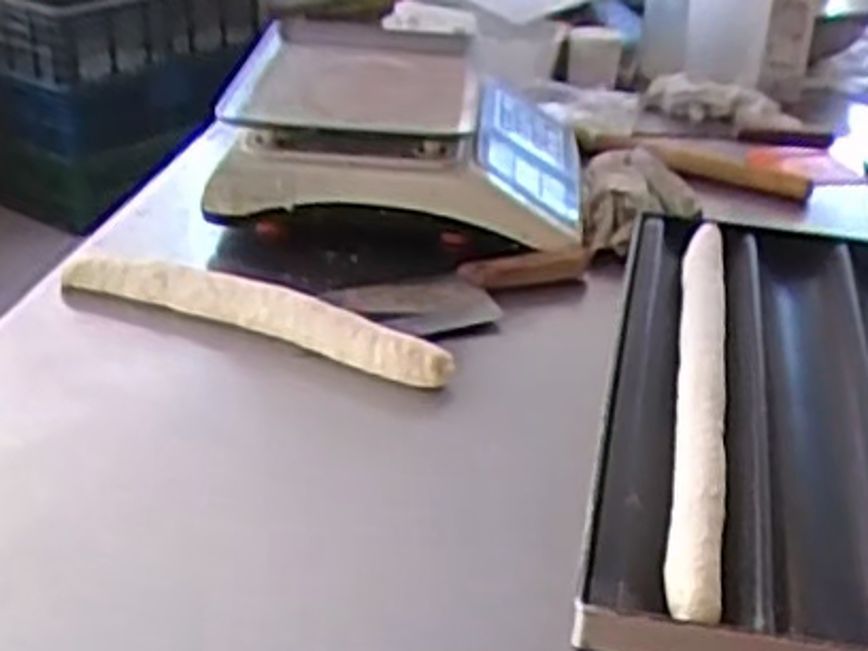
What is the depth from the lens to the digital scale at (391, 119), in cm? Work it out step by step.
Edge pixels: (216, 115), (578, 149)
Physical size across the line of sight ≈ 36.4 cm
Apparent size = √((578 - 216)² + (149 - 115)²) = 364 px
Focal length ≈ 1230 px
Distance = focal length · physical size / apparent size = 1230 · 36.4 / 364 = 123.0 cm
